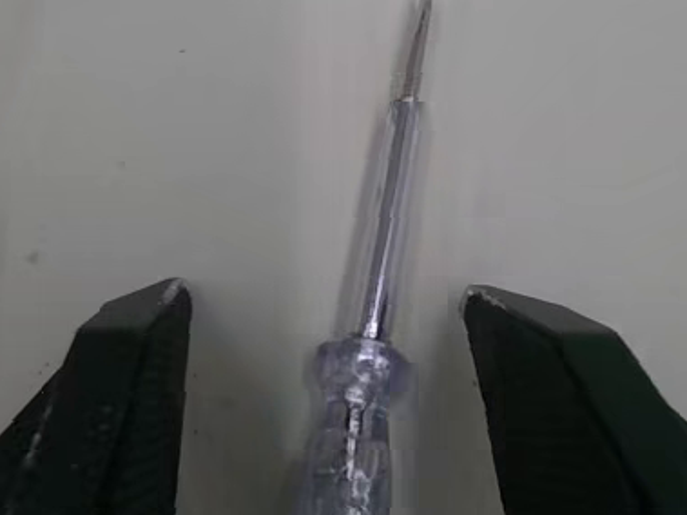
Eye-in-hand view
Of the surface at (x=439, y=140) and the surface at (x=374, y=492), the one nearer the lens is the surface at (x=374, y=492).
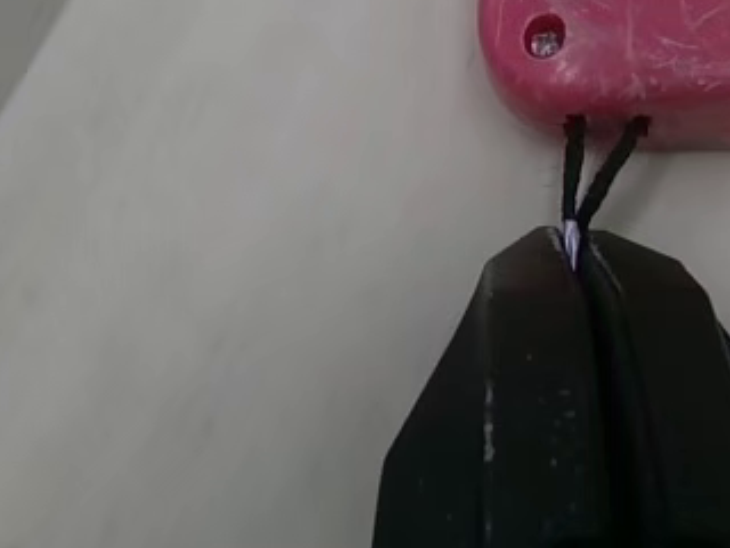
Of the surface at (x=690, y=58) and the surface at (x=229, y=250), the one nearer the lens is the surface at (x=690, y=58).
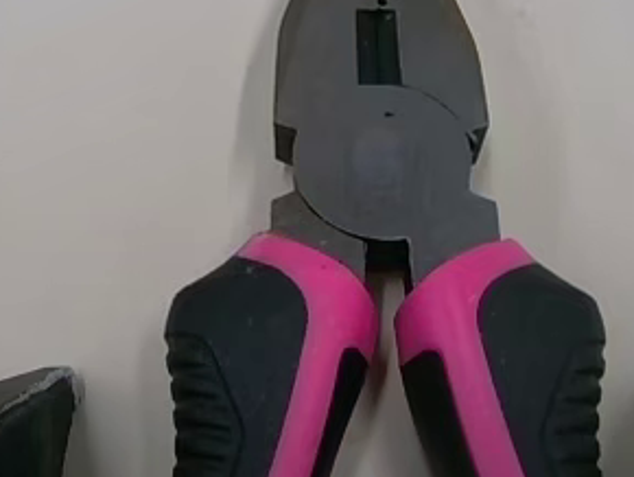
Of the surface at (x=630, y=49) and the surface at (x=423, y=469), the one nearer the lens is the surface at (x=423, y=469).
